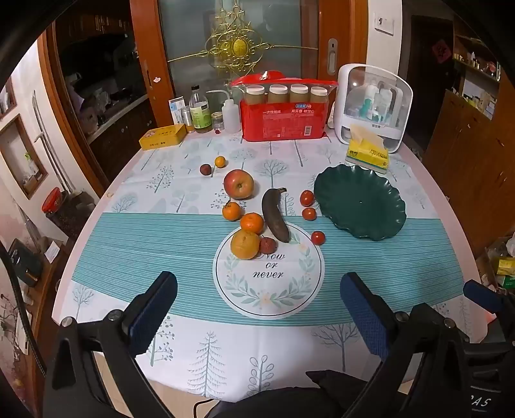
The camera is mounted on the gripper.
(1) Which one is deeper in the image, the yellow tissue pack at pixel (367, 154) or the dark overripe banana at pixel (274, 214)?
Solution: That's the yellow tissue pack.
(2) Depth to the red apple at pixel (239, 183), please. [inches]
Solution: The depth is 16.8 inches.
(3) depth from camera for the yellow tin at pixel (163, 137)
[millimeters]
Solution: Roughly 656 millimeters from the viewpoint.
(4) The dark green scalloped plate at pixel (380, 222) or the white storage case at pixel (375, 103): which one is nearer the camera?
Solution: The dark green scalloped plate is closer to the camera.
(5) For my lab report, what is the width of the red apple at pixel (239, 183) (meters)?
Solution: Around 0.069 meters across.
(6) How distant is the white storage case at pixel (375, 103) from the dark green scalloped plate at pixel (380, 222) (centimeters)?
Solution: approx 44.6 centimeters
